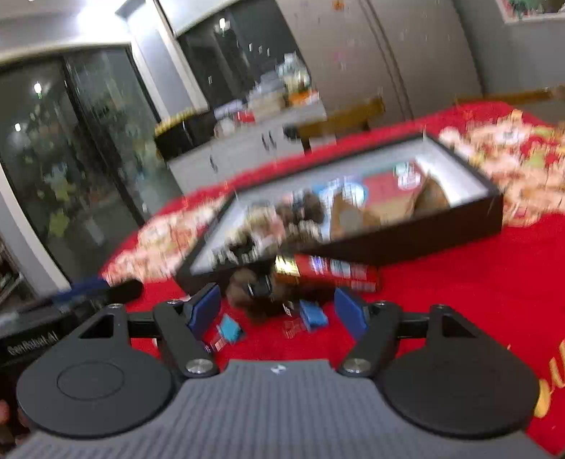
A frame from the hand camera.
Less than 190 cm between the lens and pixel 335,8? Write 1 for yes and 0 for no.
1
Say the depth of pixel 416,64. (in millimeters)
1049 mm.
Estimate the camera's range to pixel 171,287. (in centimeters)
33.2 cm.
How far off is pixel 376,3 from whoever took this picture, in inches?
36.2 in.
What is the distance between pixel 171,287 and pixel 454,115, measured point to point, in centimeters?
61.1 cm.
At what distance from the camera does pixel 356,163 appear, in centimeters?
37.5 cm.
